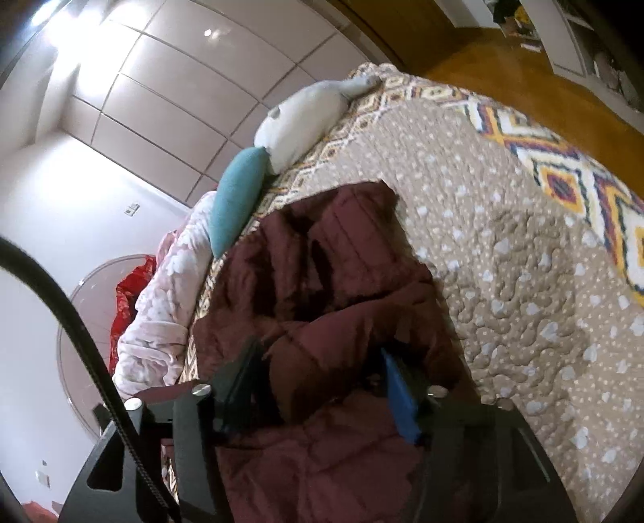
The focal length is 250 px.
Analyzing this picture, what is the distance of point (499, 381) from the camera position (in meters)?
0.135

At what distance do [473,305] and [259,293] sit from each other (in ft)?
0.772

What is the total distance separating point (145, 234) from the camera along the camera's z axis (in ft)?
5.444

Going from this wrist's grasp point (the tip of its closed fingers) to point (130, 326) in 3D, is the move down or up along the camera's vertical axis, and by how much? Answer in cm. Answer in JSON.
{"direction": "down", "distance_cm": 14.5}

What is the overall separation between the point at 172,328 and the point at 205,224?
49.7 centimetres

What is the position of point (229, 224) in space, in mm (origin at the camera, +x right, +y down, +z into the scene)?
(-301, -174, 776)

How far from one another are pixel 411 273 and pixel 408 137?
0.930ft

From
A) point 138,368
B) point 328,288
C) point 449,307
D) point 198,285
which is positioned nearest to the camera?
point 449,307

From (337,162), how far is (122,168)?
242.3 cm

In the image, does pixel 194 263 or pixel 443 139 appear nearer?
pixel 443 139

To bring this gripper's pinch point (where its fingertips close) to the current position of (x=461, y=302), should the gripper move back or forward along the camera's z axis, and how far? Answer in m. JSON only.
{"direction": "forward", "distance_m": 0.060}

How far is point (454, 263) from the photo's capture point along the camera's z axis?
210mm

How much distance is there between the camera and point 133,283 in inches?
46.51

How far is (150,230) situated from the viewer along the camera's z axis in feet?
5.630

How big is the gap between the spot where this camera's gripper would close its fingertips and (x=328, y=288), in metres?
0.158

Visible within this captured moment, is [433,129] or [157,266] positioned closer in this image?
[433,129]

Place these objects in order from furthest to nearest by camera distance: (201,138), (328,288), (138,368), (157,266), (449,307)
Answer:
(201,138)
(157,266)
(138,368)
(328,288)
(449,307)

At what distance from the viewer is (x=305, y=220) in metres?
0.367

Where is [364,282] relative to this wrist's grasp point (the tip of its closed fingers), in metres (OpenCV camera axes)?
(0.044, -0.030, 0.115)

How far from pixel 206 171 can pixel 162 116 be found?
0.692 metres

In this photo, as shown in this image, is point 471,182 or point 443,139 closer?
point 471,182

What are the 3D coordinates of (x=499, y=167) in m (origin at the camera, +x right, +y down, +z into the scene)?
(0.201, -0.122, 0.202)

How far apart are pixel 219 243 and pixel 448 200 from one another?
0.743 m

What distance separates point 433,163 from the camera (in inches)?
11.26

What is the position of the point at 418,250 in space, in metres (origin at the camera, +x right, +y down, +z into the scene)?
(0.106, -0.028, 0.250)

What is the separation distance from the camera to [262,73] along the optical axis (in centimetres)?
136.2

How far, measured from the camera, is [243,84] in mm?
1406
